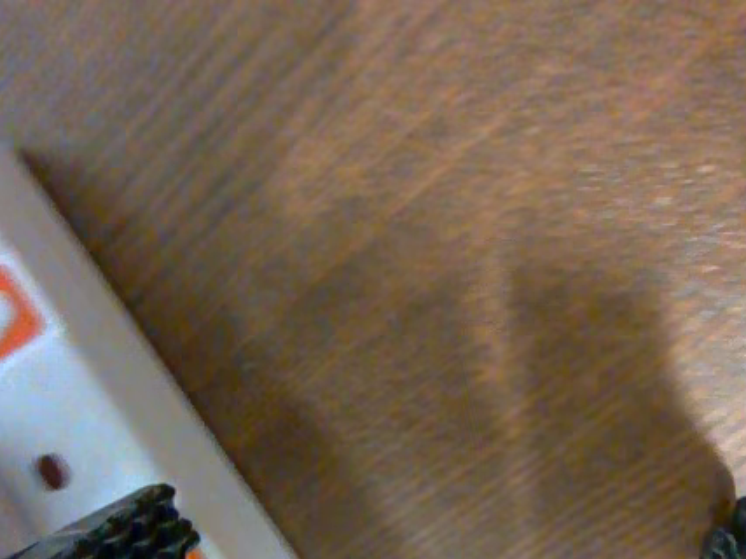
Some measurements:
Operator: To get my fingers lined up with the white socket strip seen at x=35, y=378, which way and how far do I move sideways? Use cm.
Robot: 8 cm to the left, approximately.
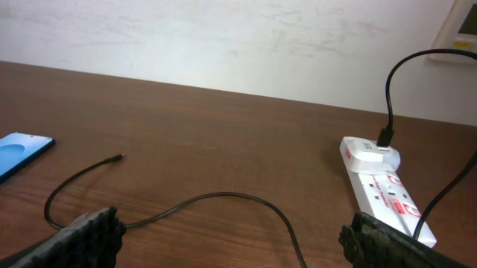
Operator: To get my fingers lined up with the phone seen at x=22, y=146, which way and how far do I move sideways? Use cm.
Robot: 32 cm to the left, approximately.
